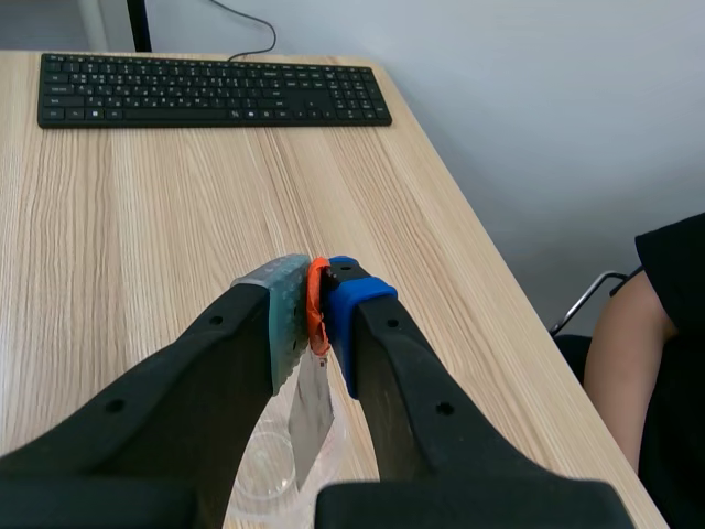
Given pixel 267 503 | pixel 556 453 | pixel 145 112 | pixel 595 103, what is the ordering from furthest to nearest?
pixel 595 103 → pixel 145 112 → pixel 556 453 → pixel 267 503

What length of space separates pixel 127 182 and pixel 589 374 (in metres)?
0.60

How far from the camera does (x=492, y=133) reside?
701 millimetres

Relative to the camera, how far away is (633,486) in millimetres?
378

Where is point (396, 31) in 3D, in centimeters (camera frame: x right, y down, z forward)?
(5.5, -34.7, 64.4)

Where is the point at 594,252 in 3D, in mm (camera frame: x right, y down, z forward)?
(431, -17, 785)

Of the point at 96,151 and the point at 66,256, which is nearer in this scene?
the point at 66,256

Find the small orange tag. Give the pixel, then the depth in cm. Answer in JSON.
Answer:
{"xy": [317, 303], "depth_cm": 12.3}

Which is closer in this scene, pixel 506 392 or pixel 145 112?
pixel 506 392

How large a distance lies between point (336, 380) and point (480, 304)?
181 mm

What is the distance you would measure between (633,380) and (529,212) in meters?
0.35

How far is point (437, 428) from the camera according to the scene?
62 millimetres

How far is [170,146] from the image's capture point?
19.08 inches

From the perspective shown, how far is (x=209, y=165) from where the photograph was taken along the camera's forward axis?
0.48 m

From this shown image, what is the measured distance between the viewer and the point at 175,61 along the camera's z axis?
54.7 centimetres

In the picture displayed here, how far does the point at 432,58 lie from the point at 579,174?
0.987 ft

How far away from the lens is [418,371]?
0.07 m

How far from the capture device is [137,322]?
363mm
